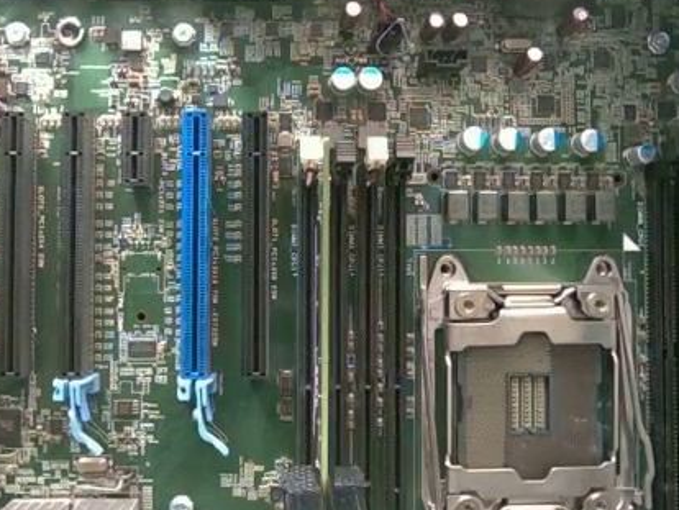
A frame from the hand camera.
[request] Let me know the depth of the point at [130, 176].
[reply] 21.6 centimeters
[request] What's the distance to the point at [430, 387] from the camera position?
[reply] 23.0 centimeters
[request] What's the z-distance of the point at [217, 409] from the camera?
[reply] 22.6 centimeters
